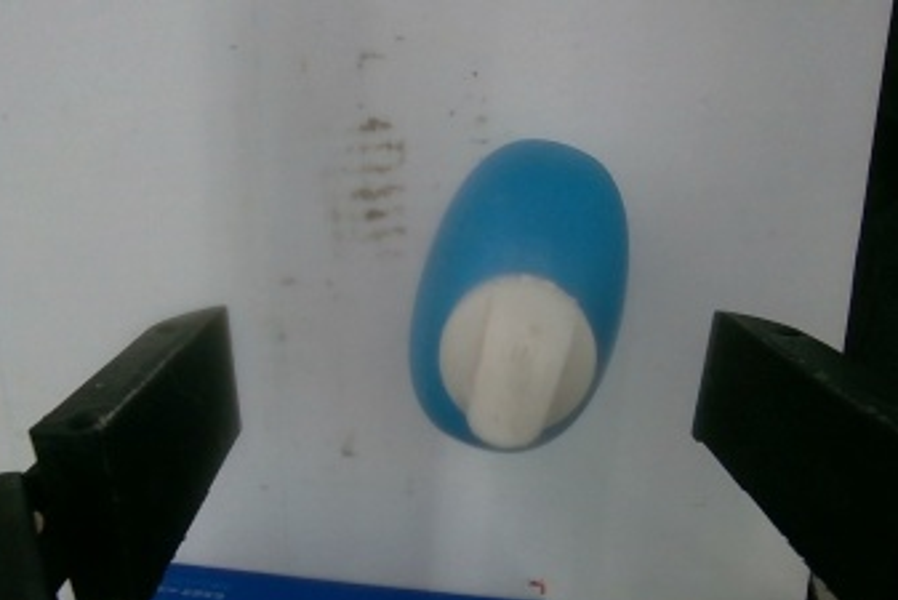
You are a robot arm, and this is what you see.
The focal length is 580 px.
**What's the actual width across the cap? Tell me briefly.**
Edge to edge, the cap spans 3.2cm.

